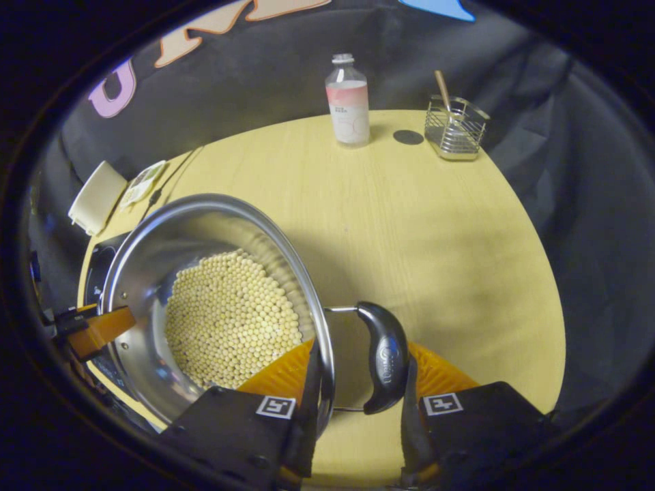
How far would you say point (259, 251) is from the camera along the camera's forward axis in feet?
0.633

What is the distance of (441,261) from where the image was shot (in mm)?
220

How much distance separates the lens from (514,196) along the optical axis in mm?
245

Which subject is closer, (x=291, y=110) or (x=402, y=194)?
(x=402, y=194)

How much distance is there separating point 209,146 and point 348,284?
1.781 feet

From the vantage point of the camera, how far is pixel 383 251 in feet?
0.785

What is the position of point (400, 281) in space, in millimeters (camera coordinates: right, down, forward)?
(76, 43, 218)

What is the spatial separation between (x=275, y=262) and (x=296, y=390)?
0.124 metres

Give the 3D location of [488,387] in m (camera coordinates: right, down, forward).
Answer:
(0.062, 0.065, 0.051)

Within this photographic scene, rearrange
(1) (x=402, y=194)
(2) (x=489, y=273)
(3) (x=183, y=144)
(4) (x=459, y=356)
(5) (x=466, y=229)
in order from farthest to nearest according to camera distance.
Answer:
(3) (x=183, y=144) → (1) (x=402, y=194) → (5) (x=466, y=229) → (2) (x=489, y=273) → (4) (x=459, y=356)

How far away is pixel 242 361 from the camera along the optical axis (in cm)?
17.1

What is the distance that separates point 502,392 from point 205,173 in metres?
0.540

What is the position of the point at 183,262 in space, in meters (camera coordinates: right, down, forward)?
(-0.174, 0.021, 0.220)

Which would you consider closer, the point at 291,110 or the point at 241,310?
the point at 241,310

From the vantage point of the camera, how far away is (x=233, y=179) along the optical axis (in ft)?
1.183

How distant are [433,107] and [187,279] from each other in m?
0.462

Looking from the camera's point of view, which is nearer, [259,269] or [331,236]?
[259,269]

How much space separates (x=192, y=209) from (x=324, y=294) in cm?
16.4

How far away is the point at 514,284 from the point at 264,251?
0.277 meters

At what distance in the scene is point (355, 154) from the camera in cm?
34.0

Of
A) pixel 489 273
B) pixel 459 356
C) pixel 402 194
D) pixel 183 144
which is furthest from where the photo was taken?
pixel 183 144

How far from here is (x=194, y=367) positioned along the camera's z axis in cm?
17.0

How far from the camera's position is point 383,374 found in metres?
0.093
